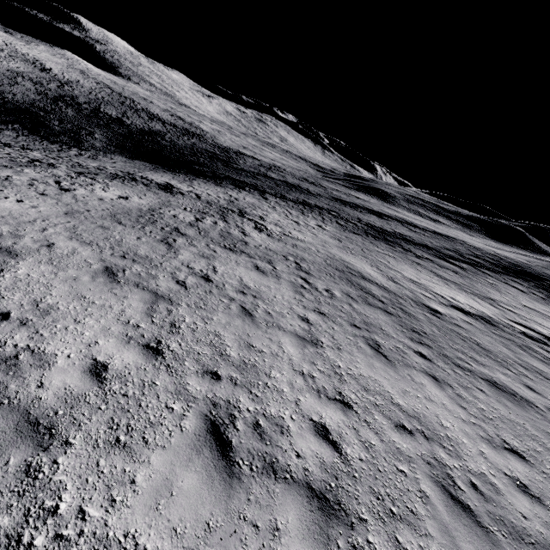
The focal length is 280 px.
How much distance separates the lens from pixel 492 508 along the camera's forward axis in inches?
185

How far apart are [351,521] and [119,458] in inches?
129

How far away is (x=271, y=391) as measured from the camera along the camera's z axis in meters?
5.58

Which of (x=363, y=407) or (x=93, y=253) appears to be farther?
(x=93, y=253)

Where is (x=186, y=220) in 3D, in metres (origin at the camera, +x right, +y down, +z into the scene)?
(-5.27, -3.23, 16.30)

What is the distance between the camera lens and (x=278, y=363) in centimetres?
649

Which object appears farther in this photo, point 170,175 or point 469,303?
point 170,175

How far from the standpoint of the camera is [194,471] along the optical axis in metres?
3.77

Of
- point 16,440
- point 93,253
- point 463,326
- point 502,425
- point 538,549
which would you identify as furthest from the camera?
point 463,326

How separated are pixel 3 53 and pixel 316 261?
105825mm

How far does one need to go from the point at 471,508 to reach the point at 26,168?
2561 centimetres

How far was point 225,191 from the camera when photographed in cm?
3456

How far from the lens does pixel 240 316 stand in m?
7.89

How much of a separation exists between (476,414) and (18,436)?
932 centimetres

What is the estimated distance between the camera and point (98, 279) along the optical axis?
7.42 m

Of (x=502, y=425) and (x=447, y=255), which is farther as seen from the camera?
(x=447, y=255)

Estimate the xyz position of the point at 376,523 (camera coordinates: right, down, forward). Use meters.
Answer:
(1.44, 3.52, 3.89)

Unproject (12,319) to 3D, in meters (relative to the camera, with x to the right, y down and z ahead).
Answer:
(-4.97, 0.84, 5.21)

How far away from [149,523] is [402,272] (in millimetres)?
20901

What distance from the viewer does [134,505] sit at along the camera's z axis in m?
3.22

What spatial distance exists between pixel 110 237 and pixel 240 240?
6.76 m

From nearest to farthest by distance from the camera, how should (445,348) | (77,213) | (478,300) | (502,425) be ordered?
(502,425), (445,348), (77,213), (478,300)

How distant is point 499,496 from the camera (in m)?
4.98
